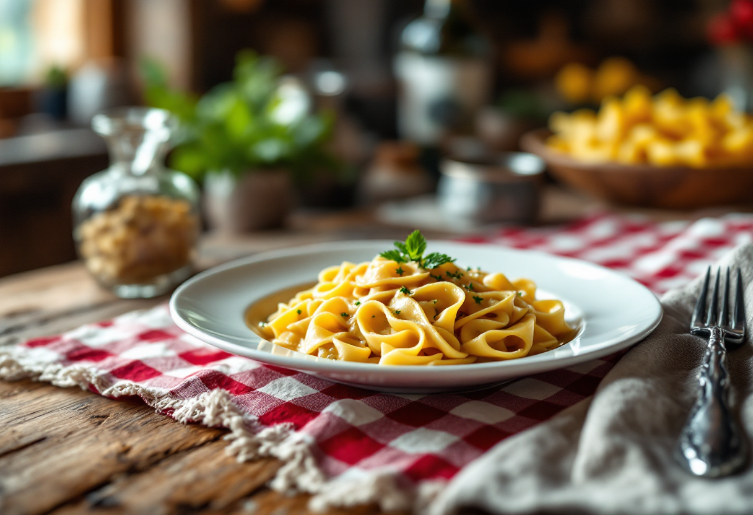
How far off is the silver fork from whoever took this picture, in centimeters? Digits only.
Answer:
47.9
Of the silver container and the dried food in jar, which has the smaller depth?
Answer:
dried food in jar
quick check: the yellow pasta in bowl seen at (417, 312) or the clear glass vessel closer to cam?
Answer:
yellow pasta in bowl
the clear glass vessel how wide
Measure in centimeters. Digits only.
Answer:
8.7
